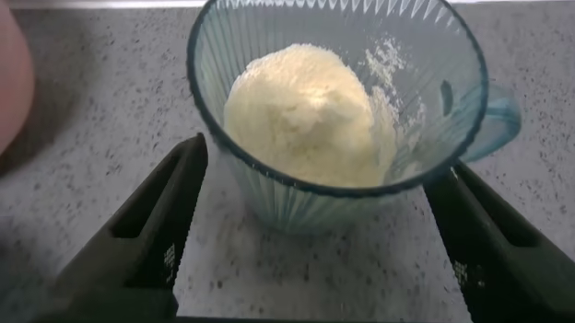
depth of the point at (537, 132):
0.206 metres
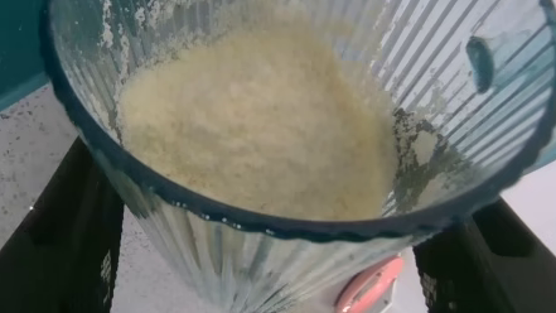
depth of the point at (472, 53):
0.103 metres
